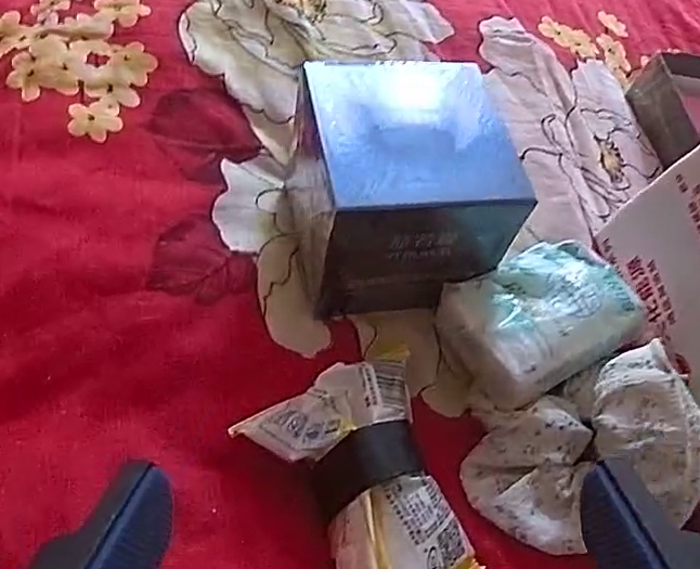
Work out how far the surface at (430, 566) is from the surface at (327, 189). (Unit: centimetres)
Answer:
12.8 cm
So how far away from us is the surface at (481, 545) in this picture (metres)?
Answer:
0.228 m
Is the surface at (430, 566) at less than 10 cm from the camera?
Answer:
No
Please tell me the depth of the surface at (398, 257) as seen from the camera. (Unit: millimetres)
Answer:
241 mm
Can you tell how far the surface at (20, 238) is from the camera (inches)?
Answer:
9.1 in
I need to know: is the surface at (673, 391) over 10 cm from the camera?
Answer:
Yes
